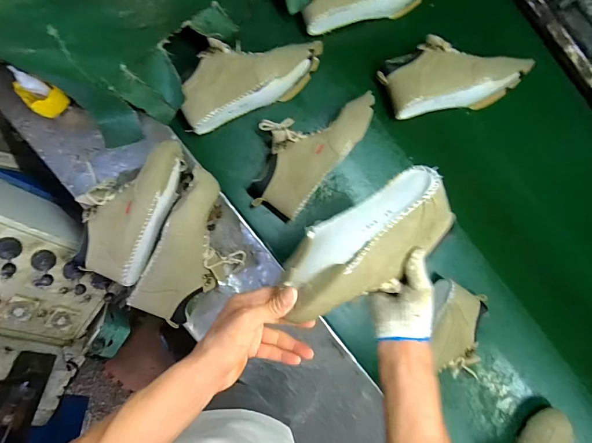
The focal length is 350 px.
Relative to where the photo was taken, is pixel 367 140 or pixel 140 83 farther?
pixel 367 140

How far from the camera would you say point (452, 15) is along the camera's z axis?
86.1 cm

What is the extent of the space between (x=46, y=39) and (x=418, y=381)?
686 mm

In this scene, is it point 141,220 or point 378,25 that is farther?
point 378,25

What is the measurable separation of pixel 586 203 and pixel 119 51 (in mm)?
1171

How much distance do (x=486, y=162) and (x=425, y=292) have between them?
0.865 metres

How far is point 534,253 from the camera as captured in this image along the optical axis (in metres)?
1.128

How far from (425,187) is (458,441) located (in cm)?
70.9

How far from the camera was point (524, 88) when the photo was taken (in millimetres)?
946

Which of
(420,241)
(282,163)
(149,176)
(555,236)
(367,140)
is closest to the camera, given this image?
(420,241)

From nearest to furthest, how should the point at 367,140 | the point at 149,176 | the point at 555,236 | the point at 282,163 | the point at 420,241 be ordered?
the point at 420,241 → the point at 149,176 → the point at 282,163 → the point at 367,140 → the point at 555,236

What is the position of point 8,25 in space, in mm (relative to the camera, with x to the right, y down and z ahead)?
(-365, -249, 445)

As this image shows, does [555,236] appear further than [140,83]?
Yes

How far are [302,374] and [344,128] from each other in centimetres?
50.6

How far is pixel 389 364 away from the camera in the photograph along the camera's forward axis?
1.528 feet

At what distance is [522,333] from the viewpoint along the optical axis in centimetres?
82.7

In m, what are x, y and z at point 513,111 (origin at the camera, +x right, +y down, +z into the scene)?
(0.625, -0.317, 1.008)

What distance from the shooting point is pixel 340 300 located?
0.432 m

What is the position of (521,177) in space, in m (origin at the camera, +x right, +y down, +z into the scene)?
(0.692, -0.136, 1.076)

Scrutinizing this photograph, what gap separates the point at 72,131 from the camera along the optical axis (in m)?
0.689

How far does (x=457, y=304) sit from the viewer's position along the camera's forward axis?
27.94 inches

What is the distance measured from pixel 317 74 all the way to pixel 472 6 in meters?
0.423

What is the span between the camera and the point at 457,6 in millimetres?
847
